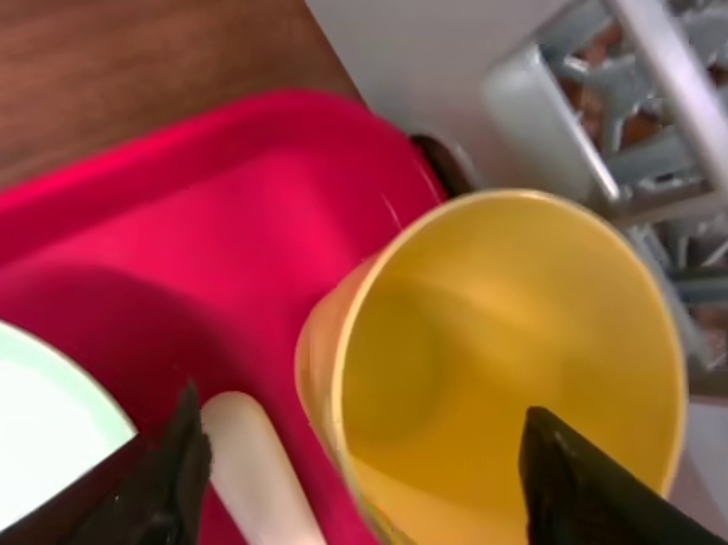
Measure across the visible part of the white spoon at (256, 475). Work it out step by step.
Physical span ≈ 2.1 cm
Edges: (217, 494), (288, 461)
Span in the image = √((288 − 217)² + (494 − 461)²) = 78 px
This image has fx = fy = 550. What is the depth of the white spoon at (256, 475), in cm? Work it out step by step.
Distance = focal length × physical span / span in the image = 550 × 2.1 / 78 = 14.8 cm
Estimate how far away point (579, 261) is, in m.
0.123
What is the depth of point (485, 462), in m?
0.141
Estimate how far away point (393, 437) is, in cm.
16.4
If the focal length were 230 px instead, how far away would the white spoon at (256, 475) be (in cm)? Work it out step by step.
Distance = focal length × physical span / span in the image = 230 × 2.1 / 78 = 6.2 cm
